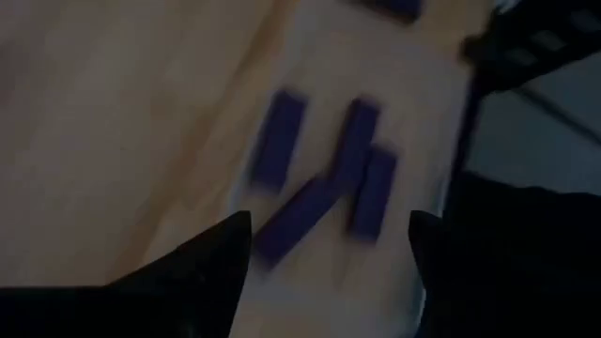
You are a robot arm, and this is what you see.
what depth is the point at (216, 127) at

0.221 m

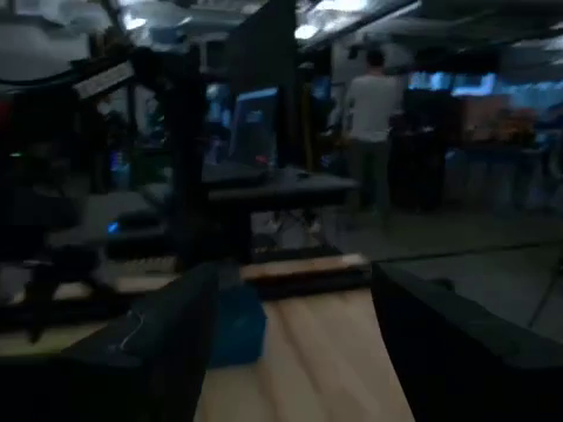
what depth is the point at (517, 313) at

2.343 m

